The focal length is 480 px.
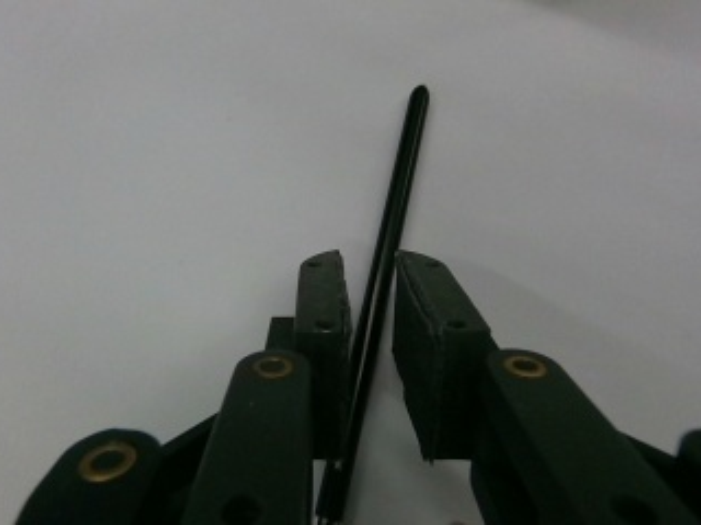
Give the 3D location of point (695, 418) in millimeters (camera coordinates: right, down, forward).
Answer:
(76, 34, 107)

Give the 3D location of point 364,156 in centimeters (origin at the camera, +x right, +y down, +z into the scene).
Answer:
(0.4, -2.9, 13.2)

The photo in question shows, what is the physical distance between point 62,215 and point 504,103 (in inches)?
5.00

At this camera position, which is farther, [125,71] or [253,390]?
[125,71]

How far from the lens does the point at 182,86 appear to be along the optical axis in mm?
140

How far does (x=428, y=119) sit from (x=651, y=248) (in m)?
0.067

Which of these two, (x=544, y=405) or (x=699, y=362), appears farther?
(x=699, y=362)

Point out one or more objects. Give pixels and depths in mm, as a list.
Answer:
- thin black stick (395, 206): 124 mm

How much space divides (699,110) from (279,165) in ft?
0.393

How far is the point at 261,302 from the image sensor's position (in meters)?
0.115

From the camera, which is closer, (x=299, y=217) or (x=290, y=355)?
(x=290, y=355)

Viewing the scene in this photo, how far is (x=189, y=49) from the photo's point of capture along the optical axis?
0.478 ft

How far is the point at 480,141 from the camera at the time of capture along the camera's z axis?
5.27 inches

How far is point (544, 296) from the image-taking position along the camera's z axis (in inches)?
4.61

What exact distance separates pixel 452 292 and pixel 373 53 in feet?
0.308

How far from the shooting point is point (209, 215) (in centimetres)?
12.4

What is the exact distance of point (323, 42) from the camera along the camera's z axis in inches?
5.79

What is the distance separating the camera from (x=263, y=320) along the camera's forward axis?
4.48 inches
